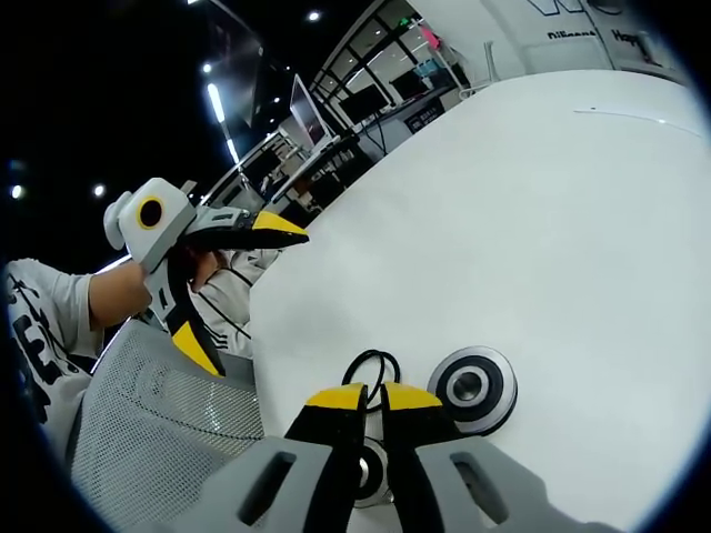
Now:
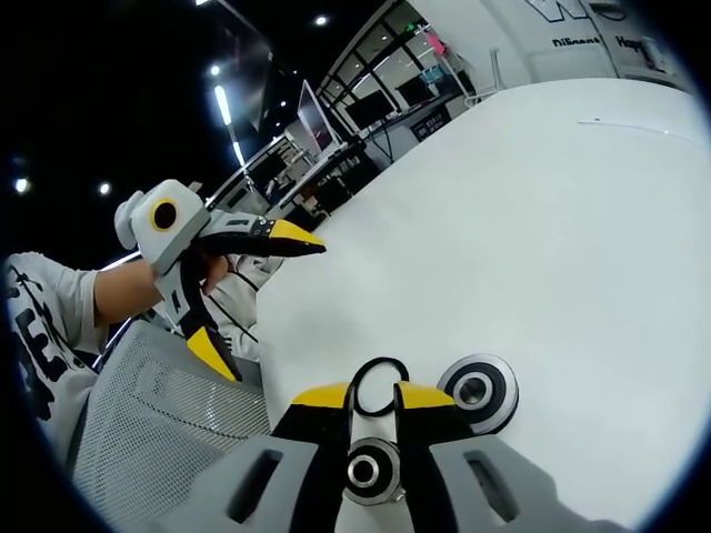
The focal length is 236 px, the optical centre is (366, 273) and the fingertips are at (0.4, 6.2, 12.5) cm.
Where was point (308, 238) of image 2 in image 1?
[291, 228]
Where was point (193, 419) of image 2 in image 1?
[188, 419]
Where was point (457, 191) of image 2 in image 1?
[450, 181]
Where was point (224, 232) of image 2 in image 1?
[210, 227]
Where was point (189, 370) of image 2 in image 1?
[181, 368]
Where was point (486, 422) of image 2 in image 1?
[483, 419]
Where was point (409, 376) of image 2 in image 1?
[400, 371]
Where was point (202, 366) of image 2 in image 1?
[189, 363]
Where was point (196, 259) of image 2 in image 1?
[183, 256]
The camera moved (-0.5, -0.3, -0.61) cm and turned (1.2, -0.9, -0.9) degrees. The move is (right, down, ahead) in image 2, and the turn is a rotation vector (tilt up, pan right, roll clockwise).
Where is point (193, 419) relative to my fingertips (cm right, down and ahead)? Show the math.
Match in image 1: (188, 419)
Lens distortion: too large to triangulate
Estimated depth ≈ 16.5 cm
Right of the camera ≈ -18.6 cm
Down from the camera ≈ 15.7 cm
From the fingertips = (right, down, depth) - fingertips = (-18.6, 15.7, 16.5) - (0.4, 6.2, 12.5) = (-19.0, 9.5, 4.0) cm
Between the fingers? no
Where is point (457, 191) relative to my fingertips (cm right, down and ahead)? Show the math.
Match in image 1: (450, 181)
Lens distortion: small
Corrected for the turn = (450, 181) rotated by (-1.2, 0.9, 0.9) degrees = (455, 187)
Shift in y = 187 - 191 = -4 px, too small to triangulate
Estimated depth ≈ 27.4 cm
Right of the camera ≈ 11.6 cm
Down from the camera ≈ -10.6 cm
From the fingertips = (right, down, depth) - fingertips = (11.6, -10.6, 27.4) - (0.4, 6.2, 12.5) = (11.2, -16.8, 14.9) cm
Between the fingers? no
